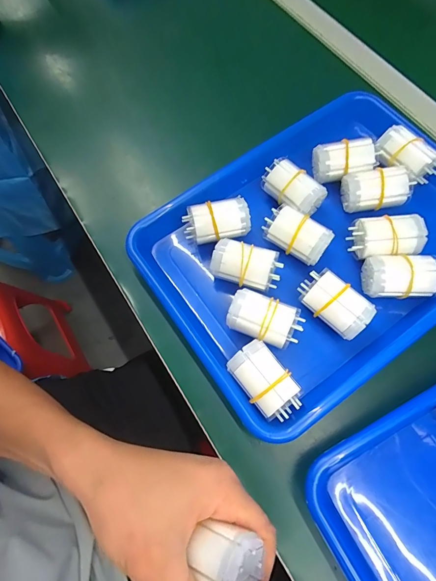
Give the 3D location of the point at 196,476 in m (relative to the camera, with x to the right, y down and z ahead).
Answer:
(-0.013, 0.113, 0.204)

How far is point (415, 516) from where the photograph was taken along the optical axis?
10.49 inches

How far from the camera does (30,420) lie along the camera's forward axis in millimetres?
250

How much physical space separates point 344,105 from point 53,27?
0.487 m

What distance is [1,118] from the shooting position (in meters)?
0.611

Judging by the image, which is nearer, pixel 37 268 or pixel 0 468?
pixel 0 468

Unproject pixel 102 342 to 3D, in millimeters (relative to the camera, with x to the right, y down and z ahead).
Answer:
(-388, 174, 1130)

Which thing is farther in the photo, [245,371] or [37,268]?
[37,268]

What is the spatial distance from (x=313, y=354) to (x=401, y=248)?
0.421ft

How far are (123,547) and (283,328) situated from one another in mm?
182

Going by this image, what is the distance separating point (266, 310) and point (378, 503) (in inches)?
6.98

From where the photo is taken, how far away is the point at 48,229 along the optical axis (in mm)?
935

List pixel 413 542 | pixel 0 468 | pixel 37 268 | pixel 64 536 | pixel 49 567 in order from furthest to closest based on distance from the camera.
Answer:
pixel 37 268 → pixel 0 468 → pixel 64 536 → pixel 49 567 → pixel 413 542

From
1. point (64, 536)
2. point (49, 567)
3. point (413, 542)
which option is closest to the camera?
point (413, 542)

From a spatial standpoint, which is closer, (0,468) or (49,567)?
(49,567)

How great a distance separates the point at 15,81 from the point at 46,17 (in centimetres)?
11.3

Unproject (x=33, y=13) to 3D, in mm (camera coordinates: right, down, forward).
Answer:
(-287, -430, 523)

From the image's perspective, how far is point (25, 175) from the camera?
28.86 inches

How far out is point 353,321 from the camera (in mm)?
287

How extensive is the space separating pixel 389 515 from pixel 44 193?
2.803ft

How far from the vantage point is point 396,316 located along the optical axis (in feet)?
1.049

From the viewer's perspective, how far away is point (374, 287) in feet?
0.994

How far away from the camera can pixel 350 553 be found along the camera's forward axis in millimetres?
259
